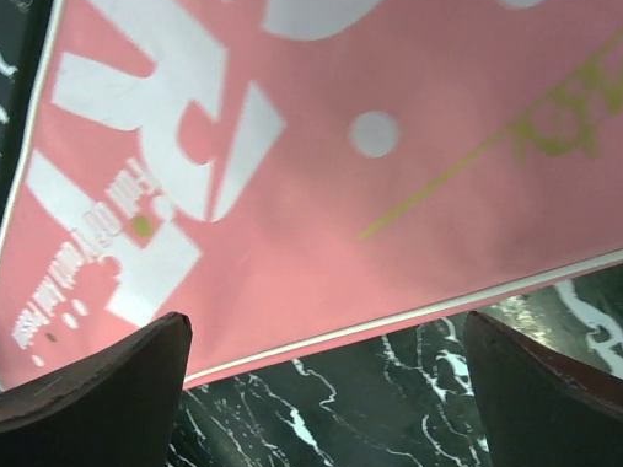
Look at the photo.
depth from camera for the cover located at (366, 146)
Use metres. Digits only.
0.167
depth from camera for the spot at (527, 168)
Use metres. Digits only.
0.142
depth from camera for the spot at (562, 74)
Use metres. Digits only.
0.128
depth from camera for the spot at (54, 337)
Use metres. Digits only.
0.331
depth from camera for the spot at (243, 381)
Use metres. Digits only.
0.289
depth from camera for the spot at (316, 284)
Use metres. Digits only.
0.205
